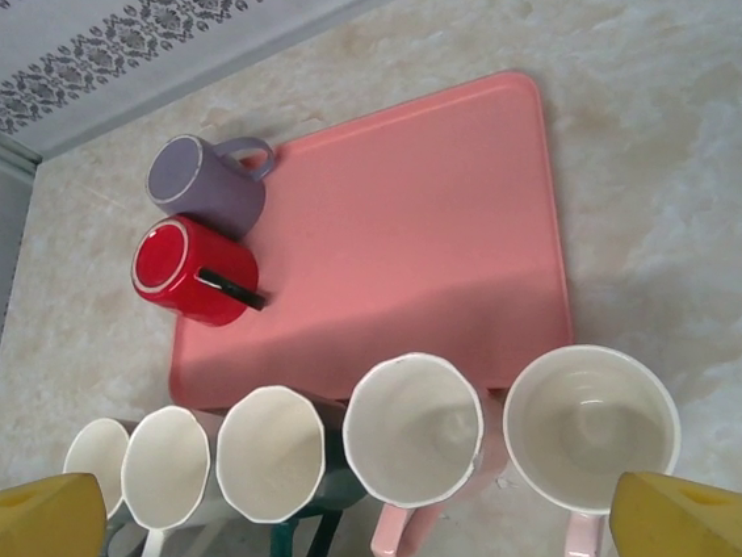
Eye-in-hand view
Query: Which one, the pink tray at (405, 235) or the purple mug at (195, 179), is closer to the gripper's fingertips?
Result: The pink tray.
Query: answer left or right: which way must the red mug at (195, 272) move to be horizontally centred in the image?
Result: Right.
Query: The purple mug at (195, 179) stays where it is. Does the red mug at (195, 272) need to move up or down in the image to get there?
Result: Up.
Query: After a forward step of 69 centimeters, would the gripper's fingertips sit short of the red mug at (195, 272)? Write 1 for yes and 0 for no.
Result: 0
